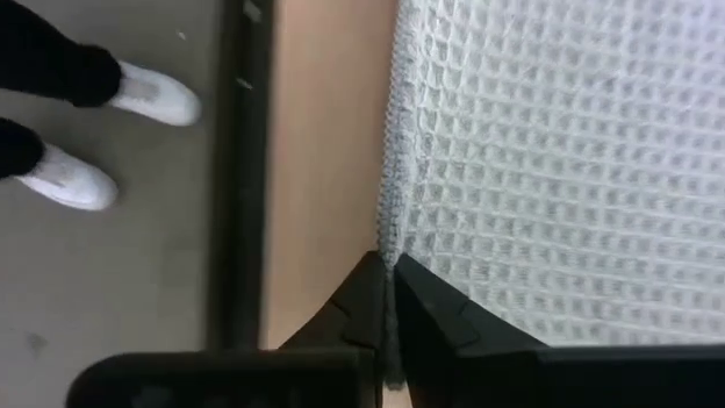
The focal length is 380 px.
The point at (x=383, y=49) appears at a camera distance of 12 cm.
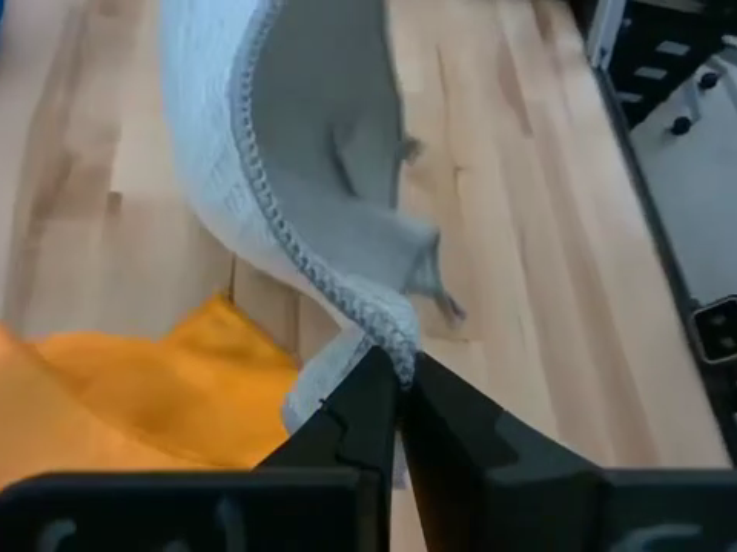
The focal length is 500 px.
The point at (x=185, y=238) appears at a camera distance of 33 cm.
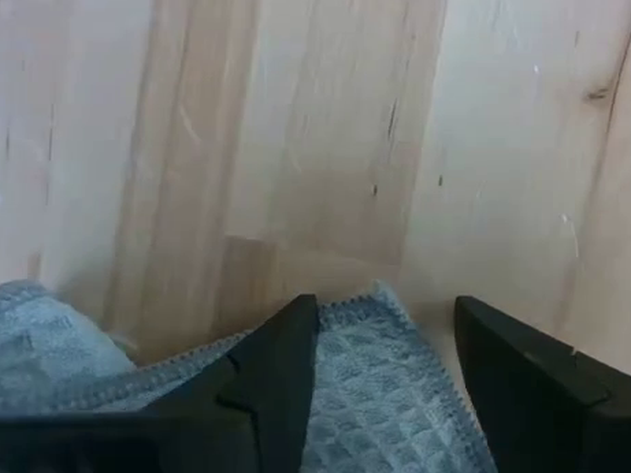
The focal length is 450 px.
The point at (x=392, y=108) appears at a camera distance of 9 cm.
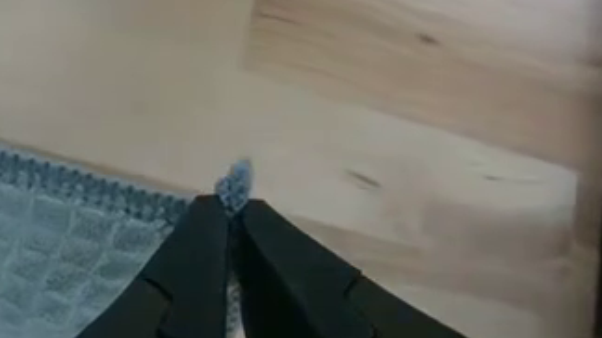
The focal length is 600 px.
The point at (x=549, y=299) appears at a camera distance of 24 cm.
